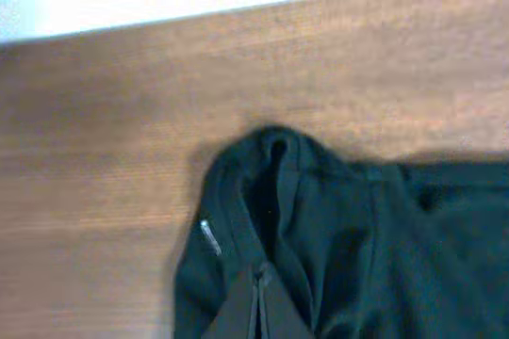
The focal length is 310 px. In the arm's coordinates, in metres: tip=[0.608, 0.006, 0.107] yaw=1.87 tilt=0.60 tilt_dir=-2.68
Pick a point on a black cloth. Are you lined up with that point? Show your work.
Black cloth: pixel (341, 250)
Spot straight below the gripper: (276, 245)
Error right in the image ≈ 0.040 m
Error up in the image ≈ -0.002 m
Image right, in the arm's axes = (cos(yaw), sin(yaw)) = (cos(1.87), sin(1.87)) = (-0.295, 0.956)
Image up, in the arm's axes = (-sin(yaw), cos(yaw)) = (-0.956, -0.295)
Move = error right × image right + error up × image up = 0.040 × (-0.295, 0.956) + (-0.002) × (-0.956, -0.295) = (-0.010, 0.039) m
Goal = tip + move = (0.608, 0.006) + (-0.010, 0.039) = (0.598, 0.045) m
Distance to move = √((-0.010)² + 0.039²) = 0.040 m
Lined up (within 0.02 m)? 0.040 ≥ 0.02, so no
